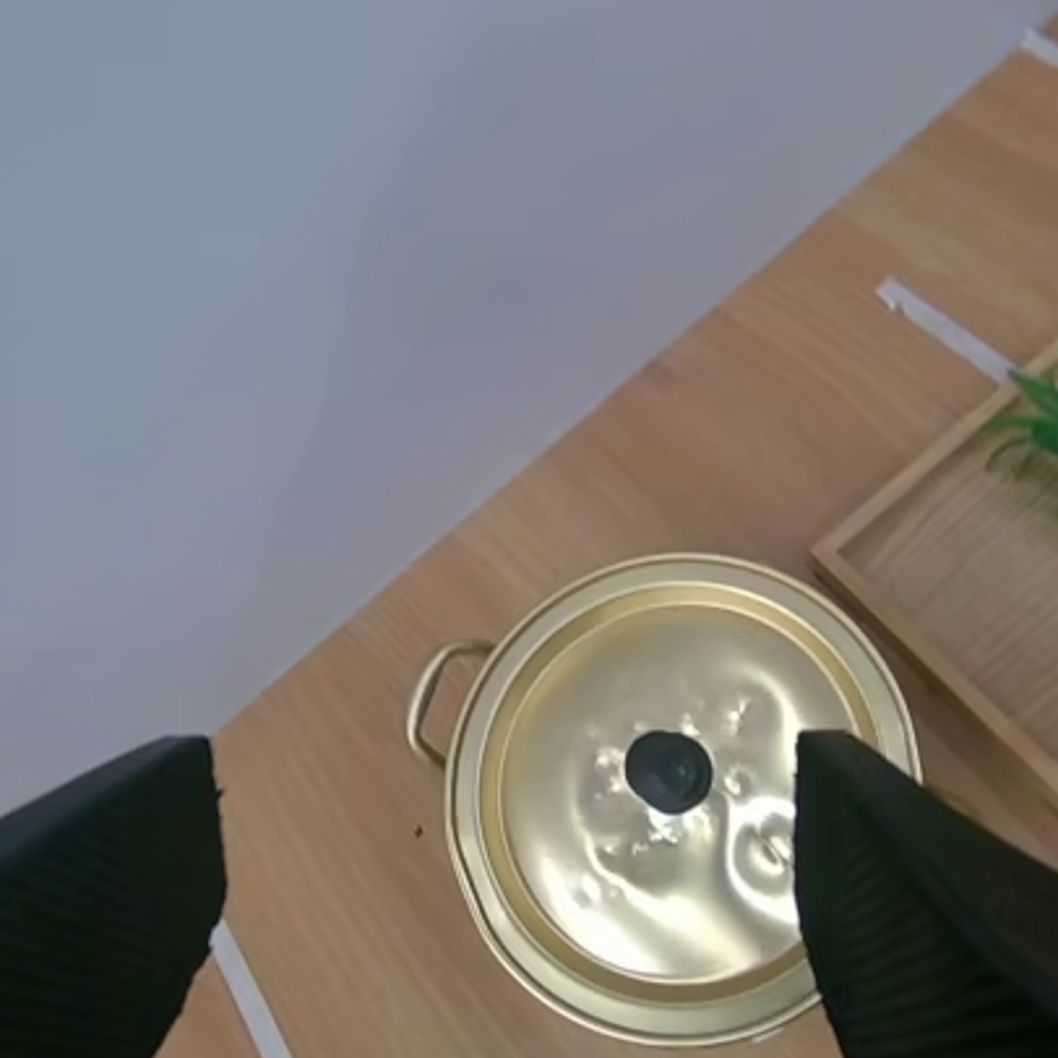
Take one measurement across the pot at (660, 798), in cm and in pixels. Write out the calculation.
Physical span ~ 16.9 cm
Opposite edges: (577, 582), (791, 1017)
Span in the image = sqrt((791 - 577)**2 + (1017 - 582)**2) = 485 px
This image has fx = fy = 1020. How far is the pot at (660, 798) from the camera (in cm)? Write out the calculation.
Depth = focal length * physical span / span in the image = 1020 * 16.9 / 485 = 35.5 cm
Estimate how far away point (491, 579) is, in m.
0.507
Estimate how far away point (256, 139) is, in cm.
32.0
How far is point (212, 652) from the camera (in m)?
0.475
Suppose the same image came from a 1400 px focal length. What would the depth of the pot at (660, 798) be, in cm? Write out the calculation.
Depth = focal length * physical span / span in the image = 1400 * 16.9 / 485 = 48.8 cm
